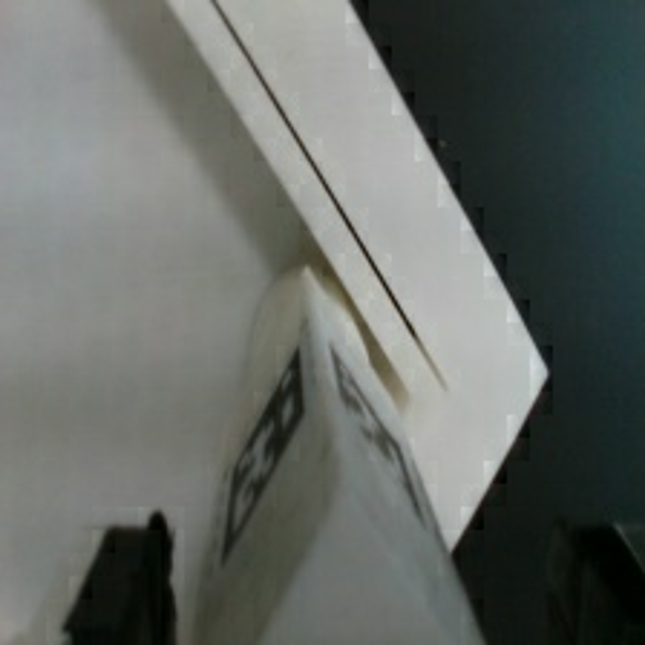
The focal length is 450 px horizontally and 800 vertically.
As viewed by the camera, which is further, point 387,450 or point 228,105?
point 228,105

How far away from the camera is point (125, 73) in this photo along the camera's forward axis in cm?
12.4

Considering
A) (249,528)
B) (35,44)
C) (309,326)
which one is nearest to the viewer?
(249,528)

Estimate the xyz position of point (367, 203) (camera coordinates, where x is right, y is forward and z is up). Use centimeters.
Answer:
(1.0, 11.1, 1.6)

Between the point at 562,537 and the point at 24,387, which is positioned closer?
the point at 562,537

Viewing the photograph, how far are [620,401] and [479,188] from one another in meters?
0.07

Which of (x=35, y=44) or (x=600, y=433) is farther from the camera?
(x=600, y=433)

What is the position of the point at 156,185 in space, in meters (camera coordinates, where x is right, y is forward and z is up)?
(-0.048, 0.129, 0.021)

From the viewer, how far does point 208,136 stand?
129 mm

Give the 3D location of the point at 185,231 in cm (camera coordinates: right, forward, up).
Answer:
(-4.1, 13.2, 1.4)

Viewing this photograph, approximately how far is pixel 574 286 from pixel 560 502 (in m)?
0.04

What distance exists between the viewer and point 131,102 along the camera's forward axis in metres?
0.13

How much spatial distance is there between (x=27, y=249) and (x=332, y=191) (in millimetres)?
87

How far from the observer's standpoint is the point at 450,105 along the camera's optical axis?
0.450ft

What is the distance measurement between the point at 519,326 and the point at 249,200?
0.08 metres

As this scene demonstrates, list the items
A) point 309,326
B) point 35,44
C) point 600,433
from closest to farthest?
1. point 309,326
2. point 35,44
3. point 600,433

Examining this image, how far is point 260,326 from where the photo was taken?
0.437 ft

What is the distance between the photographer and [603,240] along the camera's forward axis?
0.489ft

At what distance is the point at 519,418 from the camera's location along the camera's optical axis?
0.13 meters

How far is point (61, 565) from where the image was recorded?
0.14m

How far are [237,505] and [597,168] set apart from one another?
5.09 inches

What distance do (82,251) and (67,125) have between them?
20 mm

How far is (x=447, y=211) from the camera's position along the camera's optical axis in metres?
0.11
